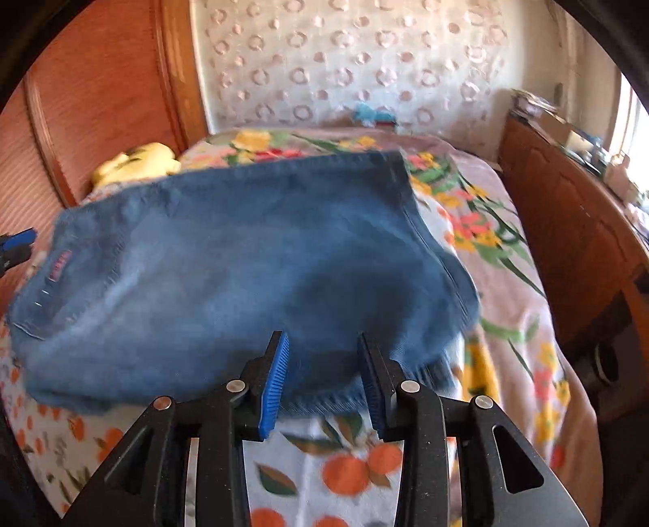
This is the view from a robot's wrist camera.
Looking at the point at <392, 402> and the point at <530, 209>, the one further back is the point at <530, 209>.
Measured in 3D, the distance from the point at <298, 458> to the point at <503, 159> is 167.0 centimeters.
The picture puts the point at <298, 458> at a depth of 12.4 centimeters.
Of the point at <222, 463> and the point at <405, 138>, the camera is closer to the point at <222, 463>.
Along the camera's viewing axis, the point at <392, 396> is 7.4 centimeters out.
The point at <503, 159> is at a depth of 109.7 centimeters.
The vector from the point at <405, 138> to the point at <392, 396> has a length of 114.6 centimeters.
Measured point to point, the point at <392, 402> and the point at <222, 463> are 5.4 centimeters apart.
